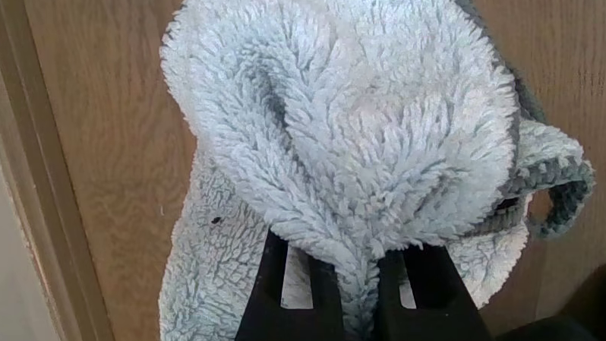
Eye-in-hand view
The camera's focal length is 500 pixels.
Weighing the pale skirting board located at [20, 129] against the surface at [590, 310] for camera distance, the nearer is the pale skirting board located at [20, 129].
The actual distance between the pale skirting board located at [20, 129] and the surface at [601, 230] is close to 22 inches.
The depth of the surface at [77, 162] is 19 inches.
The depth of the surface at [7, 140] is 16 inches.
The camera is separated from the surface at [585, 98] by 18 inches.
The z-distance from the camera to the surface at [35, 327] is 18 inches.
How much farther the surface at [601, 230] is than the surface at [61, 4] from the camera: 4 inches.
